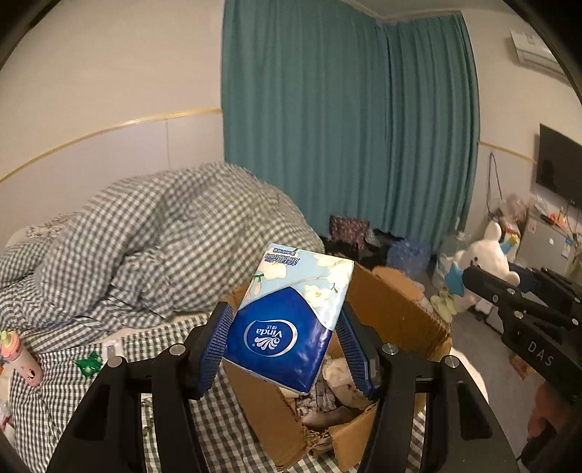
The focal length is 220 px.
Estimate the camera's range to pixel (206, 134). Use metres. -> 1.12
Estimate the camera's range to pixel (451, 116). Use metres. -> 1.22
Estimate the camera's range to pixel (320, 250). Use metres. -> 0.65
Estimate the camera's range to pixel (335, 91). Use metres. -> 1.42
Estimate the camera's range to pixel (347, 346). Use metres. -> 0.09
